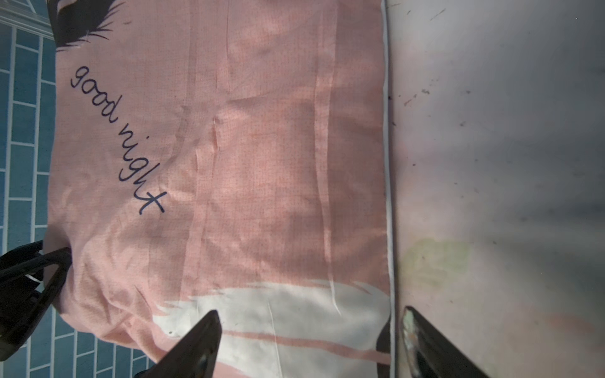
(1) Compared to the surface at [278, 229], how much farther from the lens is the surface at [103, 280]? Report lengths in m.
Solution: Roughly 0.053 meters
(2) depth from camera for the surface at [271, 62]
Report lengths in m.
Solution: Roughly 0.155 meters
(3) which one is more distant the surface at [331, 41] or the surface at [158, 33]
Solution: The surface at [158, 33]
